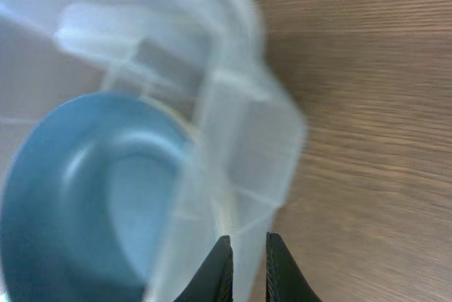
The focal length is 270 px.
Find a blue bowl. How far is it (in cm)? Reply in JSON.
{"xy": [89, 189], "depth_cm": 25.8}
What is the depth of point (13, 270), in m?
0.23
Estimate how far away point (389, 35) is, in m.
0.18
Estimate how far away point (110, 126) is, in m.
0.23
